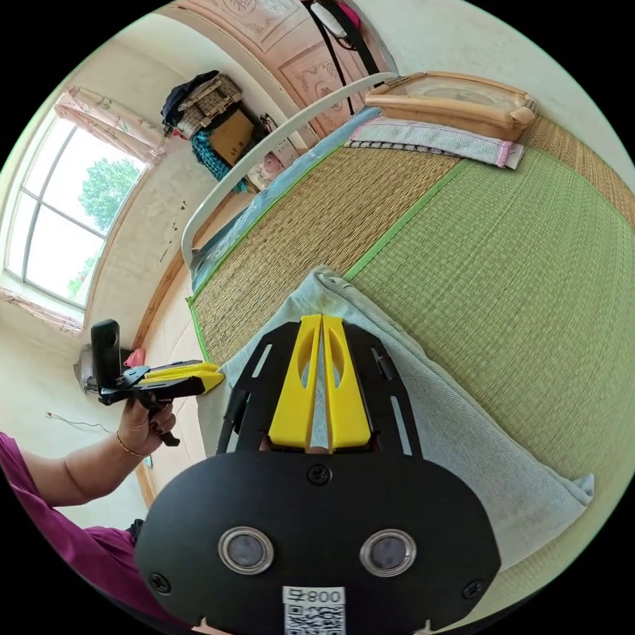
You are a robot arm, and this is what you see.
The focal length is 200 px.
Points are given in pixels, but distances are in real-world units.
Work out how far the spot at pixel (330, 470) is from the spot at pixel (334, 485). 0.4 centimeters.
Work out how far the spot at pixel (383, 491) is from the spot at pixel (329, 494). 1.4 centimeters.
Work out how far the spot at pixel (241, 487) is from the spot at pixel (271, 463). 1.1 centimeters.
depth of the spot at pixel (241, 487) 3.8 centimeters.
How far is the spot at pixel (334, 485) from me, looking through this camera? 4.0 centimeters.
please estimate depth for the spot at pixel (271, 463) 4.5 centimeters.
